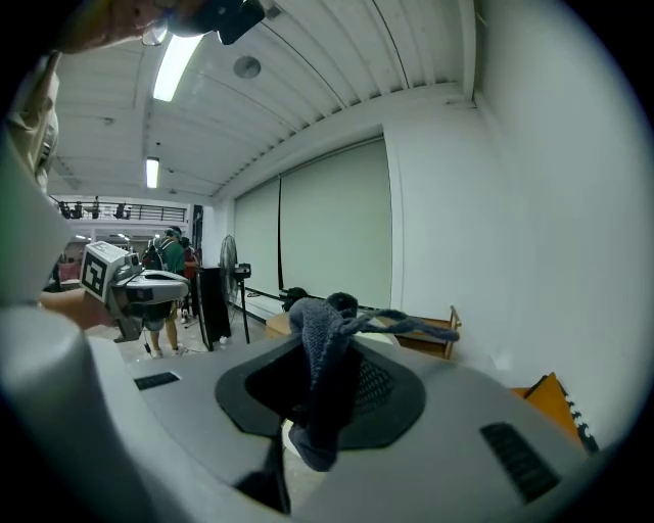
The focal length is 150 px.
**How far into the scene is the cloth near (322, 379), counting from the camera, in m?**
0.082 meters

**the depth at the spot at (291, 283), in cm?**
226.2 centimeters

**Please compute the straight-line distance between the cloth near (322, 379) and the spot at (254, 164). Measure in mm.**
3235 millimeters

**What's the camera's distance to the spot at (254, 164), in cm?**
241.7 centimeters

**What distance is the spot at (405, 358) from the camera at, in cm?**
6.8 centimeters

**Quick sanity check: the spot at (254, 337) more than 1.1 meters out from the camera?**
Yes

